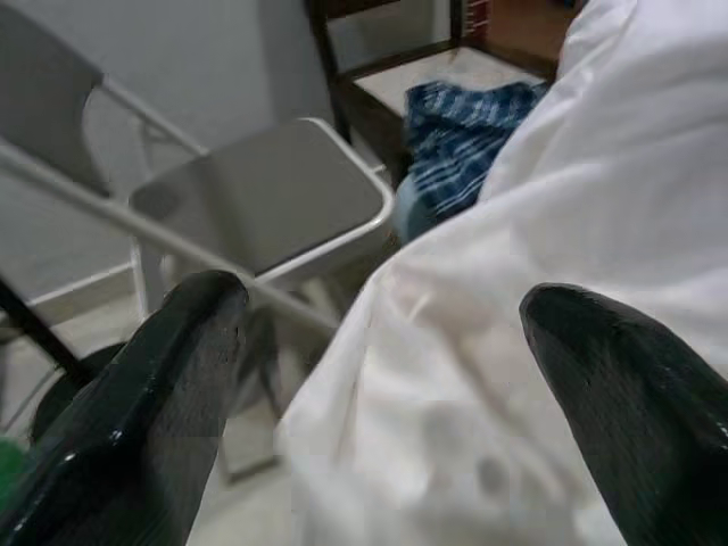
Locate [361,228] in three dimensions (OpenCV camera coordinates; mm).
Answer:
(-10, -69, 661)

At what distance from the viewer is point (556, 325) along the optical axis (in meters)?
0.091

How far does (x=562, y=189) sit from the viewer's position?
17.8 cm

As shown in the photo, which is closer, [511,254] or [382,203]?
[511,254]

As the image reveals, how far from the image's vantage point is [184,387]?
0.068 metres

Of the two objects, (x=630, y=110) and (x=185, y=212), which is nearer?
(x=630, y=110)

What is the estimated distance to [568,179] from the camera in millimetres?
177

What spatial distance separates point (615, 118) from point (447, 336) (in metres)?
0.102

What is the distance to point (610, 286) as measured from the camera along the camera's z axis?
16.9cm

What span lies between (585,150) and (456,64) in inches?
34.89

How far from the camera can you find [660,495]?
64 millimetres

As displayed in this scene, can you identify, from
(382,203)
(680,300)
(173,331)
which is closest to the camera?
(173,331)

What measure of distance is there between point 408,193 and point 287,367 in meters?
0.763

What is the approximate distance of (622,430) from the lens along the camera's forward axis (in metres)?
0.072

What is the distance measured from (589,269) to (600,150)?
0.044 m

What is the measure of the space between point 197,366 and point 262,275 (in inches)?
22.17

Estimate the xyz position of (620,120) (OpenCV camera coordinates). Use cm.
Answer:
(9.3, -5.8, 17.0)

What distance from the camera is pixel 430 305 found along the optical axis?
0.577 ft

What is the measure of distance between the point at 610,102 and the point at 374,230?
496mm

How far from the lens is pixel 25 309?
804 mm

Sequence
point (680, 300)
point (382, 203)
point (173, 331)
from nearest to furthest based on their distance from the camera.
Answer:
point (173, 331) → point (680, 300) → point (382, 203)

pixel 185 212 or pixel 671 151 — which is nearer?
pixel 671 151

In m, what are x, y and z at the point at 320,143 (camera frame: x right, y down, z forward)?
(-0.087, -0.240, 0.835)
